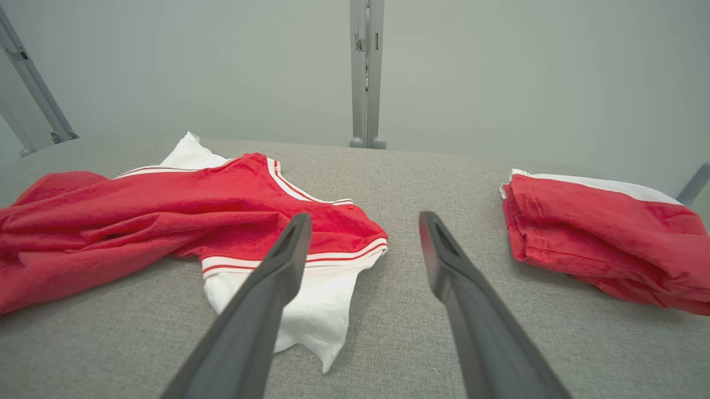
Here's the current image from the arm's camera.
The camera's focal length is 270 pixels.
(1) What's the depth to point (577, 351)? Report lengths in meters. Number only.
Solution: 0.188
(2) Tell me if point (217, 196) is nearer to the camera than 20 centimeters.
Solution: no
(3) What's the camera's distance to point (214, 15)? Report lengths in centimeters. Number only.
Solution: 61.1
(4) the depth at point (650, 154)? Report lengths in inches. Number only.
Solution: 24.2
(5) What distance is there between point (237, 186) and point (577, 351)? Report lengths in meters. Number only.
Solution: 0.330
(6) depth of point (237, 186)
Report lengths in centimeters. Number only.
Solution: 29.7
